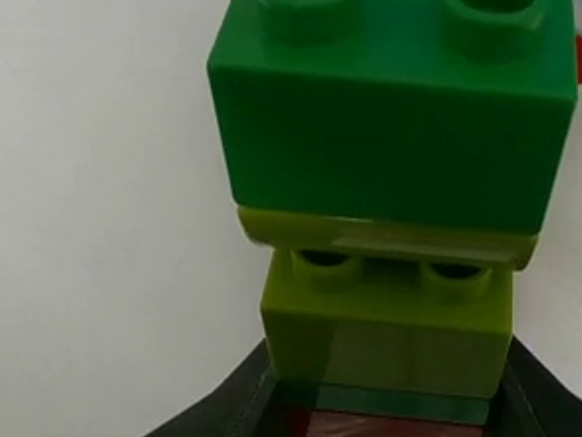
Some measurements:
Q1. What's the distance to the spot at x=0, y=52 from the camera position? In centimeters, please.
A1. Looks like 23.1 centimeters.

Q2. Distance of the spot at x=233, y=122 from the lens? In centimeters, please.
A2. About 7.3 centimeters from the camera.

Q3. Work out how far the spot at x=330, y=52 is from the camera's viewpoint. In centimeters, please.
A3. Approximately 6.8 centimeters.

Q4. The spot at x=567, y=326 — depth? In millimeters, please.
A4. Close to 192 millimeters.

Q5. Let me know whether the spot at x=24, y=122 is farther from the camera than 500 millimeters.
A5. No

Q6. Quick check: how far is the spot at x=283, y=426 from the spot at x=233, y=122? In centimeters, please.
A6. 6.0 centimeters or so.

